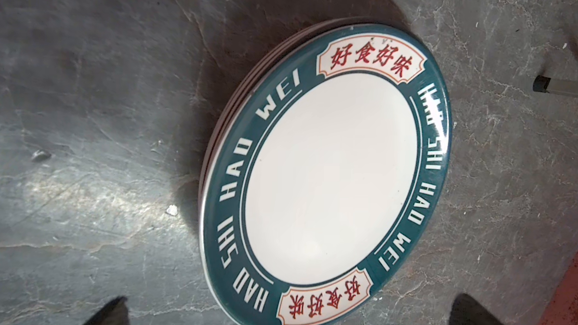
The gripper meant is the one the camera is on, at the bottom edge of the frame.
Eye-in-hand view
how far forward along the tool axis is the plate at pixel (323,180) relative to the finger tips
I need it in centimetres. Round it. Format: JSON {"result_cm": 12}
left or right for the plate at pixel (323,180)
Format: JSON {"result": "right"}
